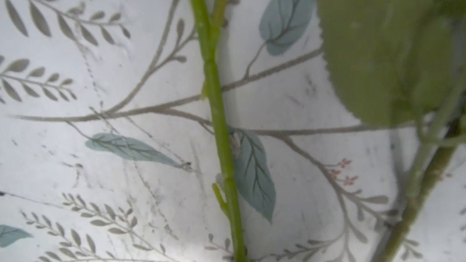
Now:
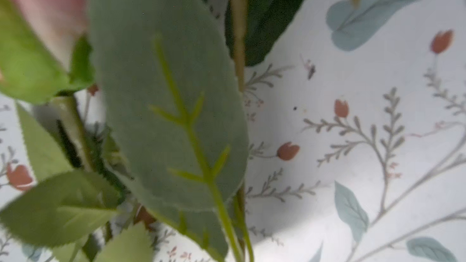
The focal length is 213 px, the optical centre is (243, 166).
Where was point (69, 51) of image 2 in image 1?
out of view
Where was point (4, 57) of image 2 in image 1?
out of view
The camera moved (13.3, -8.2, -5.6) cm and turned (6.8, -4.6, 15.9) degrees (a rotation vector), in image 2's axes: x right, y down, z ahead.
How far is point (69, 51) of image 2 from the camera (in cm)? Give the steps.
Same point in image 1: out of view, so can't triangulate
Estimated depth ≈ 6.9 cm
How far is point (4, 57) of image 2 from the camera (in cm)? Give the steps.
Same point in image 1: out of view, so can't triangulate
Estimated depth ≈ 6.2 cm
